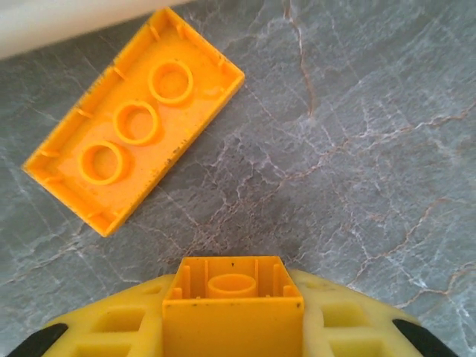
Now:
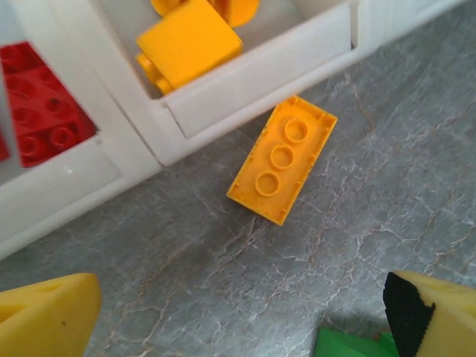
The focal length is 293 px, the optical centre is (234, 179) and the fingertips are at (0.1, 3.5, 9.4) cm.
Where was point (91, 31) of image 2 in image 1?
out of view
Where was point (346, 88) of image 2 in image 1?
[288, 30]
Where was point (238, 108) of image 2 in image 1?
out of view
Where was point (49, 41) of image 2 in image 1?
out of view
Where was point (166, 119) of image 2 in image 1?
out of view
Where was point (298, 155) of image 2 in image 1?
[165, 125]
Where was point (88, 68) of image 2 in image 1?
out of view
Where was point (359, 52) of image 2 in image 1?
out of view
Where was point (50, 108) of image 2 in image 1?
out of view
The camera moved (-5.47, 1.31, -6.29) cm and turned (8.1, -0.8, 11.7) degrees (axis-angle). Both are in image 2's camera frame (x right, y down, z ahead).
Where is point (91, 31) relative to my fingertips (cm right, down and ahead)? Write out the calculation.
In image 1: out of view, so can't triangulate
Depth by eye ≈ 8.9 cm
Right of the camera = (x - centre x) × depth / focal length = (91 - 234) × 8.9 / 293 = -4.3 cm
Down from the camera = (y - centre y) × depth / focal length = (31 - 179) × 8.9 / 293 = -4.5 cm
From the fingertips = (right, down, depth) - fingertips = (-4.3, -4.5, 8.9) - (0.1, 3.5, 9.4) = (-4.4, -8.0, -0.5) cm
If I closed now, would that point be between the fingertips? no
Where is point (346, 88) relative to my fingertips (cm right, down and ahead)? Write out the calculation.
In image 1: (288, 30)
Lens distortion: small
Corrected for the turn = (288, 30) rotated by (-8.1, 0.8, -11.7) degrees = (263, 71)
Disparity in x = 263 - 346 = -83 px
Pixels from centre = 263 - 234 = 29 px
Depth = (focal length × move right - pixels from centre × move ahead) / disparity = (293 × (-5.47) - 29 × (-6.29)) / (-83) = (-1602.71 - (-182.41)) / (-83) = -1420.3 / (-83) = 17.1 cm
Right of the camera = (x - centre x) × depth / focal length = (346 - 234) × 17.1 / 293 = 6.5 cm
Down from the camera = (y - centre y) × depth / focal length = (88 - 179) × 17.1 / 293 = -5.3 cm
From the fingertips = (right, down, depth) - fingertips = (6.5, -5.3, 17.1) - (0.1, 3.5, 9.4) = (6.4, -8.8, 7.7) cm
If I closed now, would that point be between the fingertips? no
